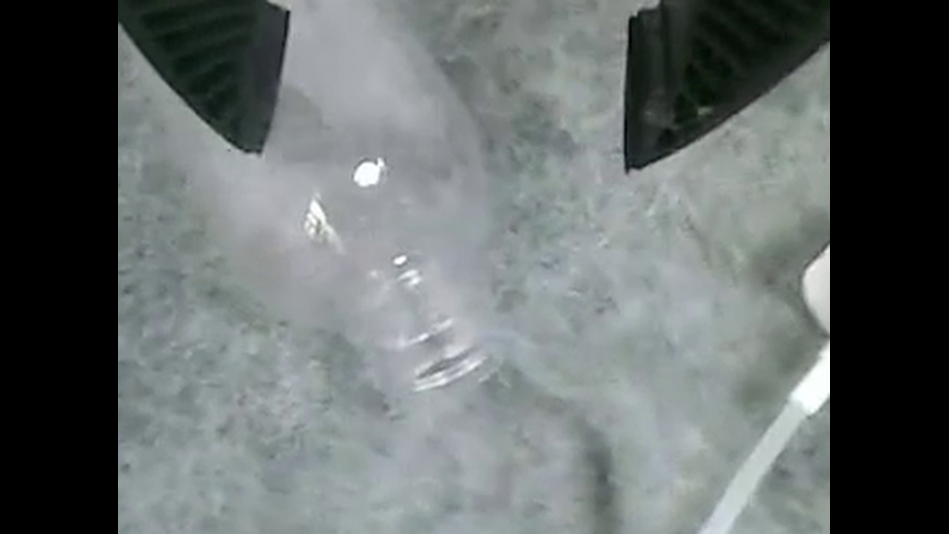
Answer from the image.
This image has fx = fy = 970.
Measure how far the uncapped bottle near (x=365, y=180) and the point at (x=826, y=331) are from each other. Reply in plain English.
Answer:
Approximately 8.2cm.
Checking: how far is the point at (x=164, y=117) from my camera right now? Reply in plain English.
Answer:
18.4cm or so.
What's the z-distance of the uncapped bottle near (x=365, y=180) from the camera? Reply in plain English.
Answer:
It's about 17.4cm away.
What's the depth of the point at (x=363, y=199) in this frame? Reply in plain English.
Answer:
17.3cm or so.
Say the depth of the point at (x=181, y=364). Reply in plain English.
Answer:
I'd estimate 16.4cm.
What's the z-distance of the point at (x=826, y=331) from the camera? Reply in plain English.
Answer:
15.4cm from the camera.
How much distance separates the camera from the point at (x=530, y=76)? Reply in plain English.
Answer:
Approximately 18.0cm.
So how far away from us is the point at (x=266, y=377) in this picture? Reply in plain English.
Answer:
The depth is 16.2cm.
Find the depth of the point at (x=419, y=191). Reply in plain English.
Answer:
Around 17.2cm.
